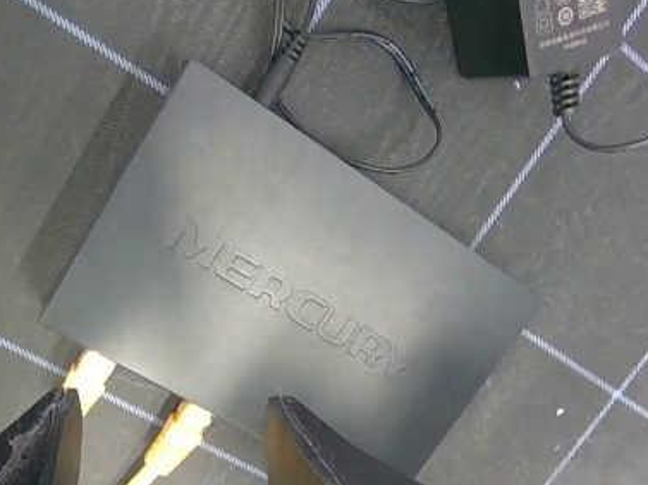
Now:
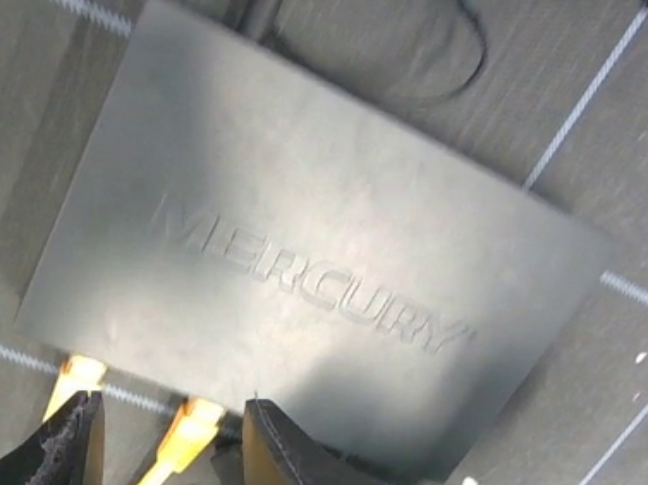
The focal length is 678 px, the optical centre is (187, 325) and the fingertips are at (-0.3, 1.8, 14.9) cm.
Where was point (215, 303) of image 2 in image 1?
[213, 316]
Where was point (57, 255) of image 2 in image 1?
[88, 260]
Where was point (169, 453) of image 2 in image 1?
[156, 457]
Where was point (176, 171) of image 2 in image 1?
[194, 200]
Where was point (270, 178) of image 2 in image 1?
[269, 214]
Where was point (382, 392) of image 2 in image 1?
[347, 409]
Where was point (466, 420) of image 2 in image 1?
[417, 442]
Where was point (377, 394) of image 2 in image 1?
[343, 410]
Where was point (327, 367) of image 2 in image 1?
[303, 382]
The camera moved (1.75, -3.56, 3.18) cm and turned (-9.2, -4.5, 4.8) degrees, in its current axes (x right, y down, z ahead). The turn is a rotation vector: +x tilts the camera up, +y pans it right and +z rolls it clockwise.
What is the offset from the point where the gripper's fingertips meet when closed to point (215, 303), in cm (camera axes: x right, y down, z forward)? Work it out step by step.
In image 1: (213, 316)
Lens distortion: small
With the camera's turn undone = (213, 316) rotated by (9.2, 4.5, -4.8) degrees = (262, 201)
Parallax in y = 201 − 303 = -102 px
Pixels from centre = 201 − 325 = -124 px
Depth = (focal length × move down − pixels from centre × move ahead) ÷ parallax = (678 × (-3.56) − (-124) × 3.18) ÷ (-102) = (-2413.68 − (-394.32)) ÷ (-102) = -2019.36 ÷ (-102) = 19.8 cm
Right of the camera = (x − centre x) × depth ÷ focal length = (215 − 187) × 19.8 ÷ 678 = 0.8 cm
Down from the camera = (y − centre y) × depth ÷ focal length = (303 − 325) × 19.8 ÷ 678 = -0.6 cm
Offset = (right, down, depth) − fingertips = (0.8, -0.6, 19.8) − (-0.3, 1.8, 14.9) = (1.1, -2.4, 4.9) cm
Is that point where the fingertips would close? no
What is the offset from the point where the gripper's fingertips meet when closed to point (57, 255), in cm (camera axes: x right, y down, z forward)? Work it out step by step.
In image 1: (88, 260)
Lens distortion: small
With the camera's turn undone = (88, 260) rotated by (9.2, 4.5, -4.8) degrees = (130, 155)
Parallax in y = 155 − 255 = -100 px
Pixels from centre = 155 − 325 = -170 px
Depth = (focal length × move down − pixels from centre × move ahead) ÷ parallax = (678 × (-3.56) − (-170) × 3.18) ÷ (-100) = (-2413.68 − (-540.6)) ÷ (-100) = -1873.08 ÷ (-100) = 18.7 cm
Right of the camera = (x − centre x) × depth ÷ focal length = (57 − 187) × 18.7 ÷ 678 = -3.6 cm
Down from the camera = (y − centre y) × depth ÷ focal length = (255 − 325) × 18.7 ÷ 678 = -1.9 cm
Offset = (right, down, depth) − fingertips = (-3.6, -1.9, 18.7) − (-0.3, 1.8, 14.9) = (-3.3, -3.7, 3.8) cm
Is that point where the fingertips would close? no
